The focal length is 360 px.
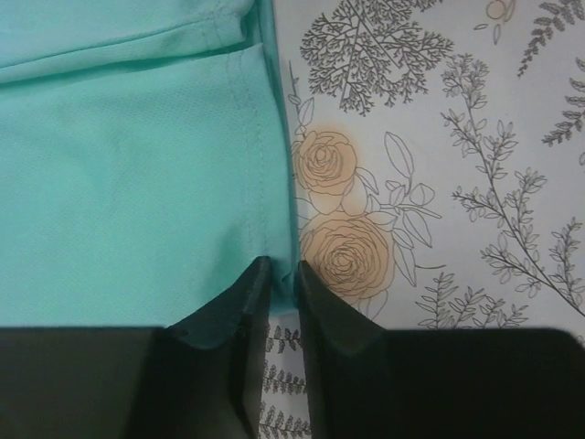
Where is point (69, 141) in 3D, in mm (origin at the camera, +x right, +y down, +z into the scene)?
(-96, -36, 157)

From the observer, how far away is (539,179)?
0.140m

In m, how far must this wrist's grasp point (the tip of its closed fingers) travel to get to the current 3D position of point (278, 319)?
0.025

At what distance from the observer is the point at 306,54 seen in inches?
5.92

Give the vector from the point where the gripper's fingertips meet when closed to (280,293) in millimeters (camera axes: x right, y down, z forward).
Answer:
(-1, 12, 3)

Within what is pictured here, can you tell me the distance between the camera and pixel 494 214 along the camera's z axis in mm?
143

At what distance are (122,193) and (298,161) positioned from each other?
0.078 m

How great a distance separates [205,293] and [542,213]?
0.142 m

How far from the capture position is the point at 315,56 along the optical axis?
0.150 m

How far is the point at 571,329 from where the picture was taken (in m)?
0.141

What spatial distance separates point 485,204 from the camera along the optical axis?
143 mm

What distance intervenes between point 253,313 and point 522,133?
0.128 metres

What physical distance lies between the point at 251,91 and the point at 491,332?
135mm

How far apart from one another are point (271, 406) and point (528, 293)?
0.117m

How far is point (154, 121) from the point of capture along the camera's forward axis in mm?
154

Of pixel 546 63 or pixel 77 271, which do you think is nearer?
pixel 546 63

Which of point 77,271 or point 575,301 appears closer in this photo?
point 575,301

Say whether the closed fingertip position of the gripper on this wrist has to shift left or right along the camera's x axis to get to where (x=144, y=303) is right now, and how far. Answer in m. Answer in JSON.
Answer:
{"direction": "left", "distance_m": 0.061}

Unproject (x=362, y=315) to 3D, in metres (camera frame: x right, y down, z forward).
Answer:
(0.019, 0.023, 0.087)

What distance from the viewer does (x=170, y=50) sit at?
14.9 cm

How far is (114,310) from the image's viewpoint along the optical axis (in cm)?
15.9

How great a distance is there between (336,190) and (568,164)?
9.1 centimetres

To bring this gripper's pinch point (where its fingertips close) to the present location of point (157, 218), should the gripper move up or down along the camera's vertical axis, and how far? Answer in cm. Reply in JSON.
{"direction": "up", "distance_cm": 2.0}

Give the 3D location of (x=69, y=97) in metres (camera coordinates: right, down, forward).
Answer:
(-0.094, -0.055, 0.155)
